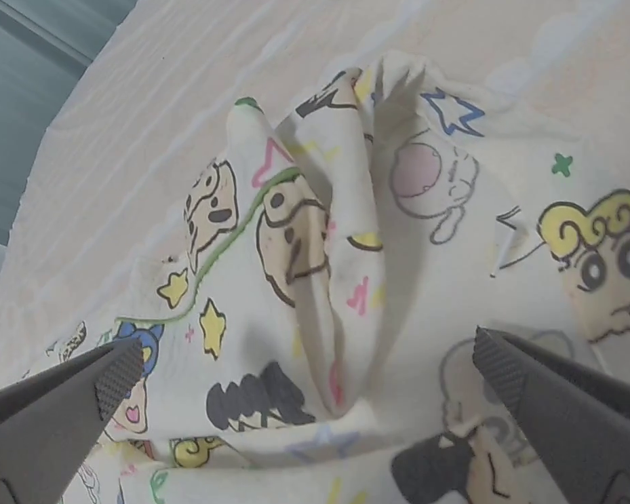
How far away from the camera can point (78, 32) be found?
1.104 metres

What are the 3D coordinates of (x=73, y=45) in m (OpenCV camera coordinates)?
(-1.065, -0.844, 1.145)

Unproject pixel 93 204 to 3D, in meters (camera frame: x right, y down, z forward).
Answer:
(-0.265, -0.046, 0.373)

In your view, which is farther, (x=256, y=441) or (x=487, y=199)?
(x=256, y=441)

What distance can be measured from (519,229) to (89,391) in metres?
0.124

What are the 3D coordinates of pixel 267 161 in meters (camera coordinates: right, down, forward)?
(-0.016, -0.031, 0.116)

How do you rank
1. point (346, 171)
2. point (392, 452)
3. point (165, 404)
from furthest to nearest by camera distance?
1. point (165, 404)
2. point (346, 171)
3. point (392, 452)

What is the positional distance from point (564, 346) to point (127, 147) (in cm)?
41.7

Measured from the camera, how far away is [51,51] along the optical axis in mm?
1127

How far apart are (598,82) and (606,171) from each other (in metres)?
0.039

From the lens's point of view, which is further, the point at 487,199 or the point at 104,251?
the point at 104,251

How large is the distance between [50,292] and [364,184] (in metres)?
0.452

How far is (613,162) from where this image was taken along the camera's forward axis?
3.48 inches

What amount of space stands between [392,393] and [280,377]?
0.037 m

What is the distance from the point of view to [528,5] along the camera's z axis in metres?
0.115

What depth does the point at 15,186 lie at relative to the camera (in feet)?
5.331

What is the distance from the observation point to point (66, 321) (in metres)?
0.321

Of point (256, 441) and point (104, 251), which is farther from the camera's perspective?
point (104, 251)

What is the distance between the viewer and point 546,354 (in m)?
0.074

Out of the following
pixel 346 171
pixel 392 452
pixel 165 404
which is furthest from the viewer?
pixel 165 404

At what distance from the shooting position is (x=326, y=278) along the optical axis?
11.1 centimetres

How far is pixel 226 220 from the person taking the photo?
13.1 centimetres
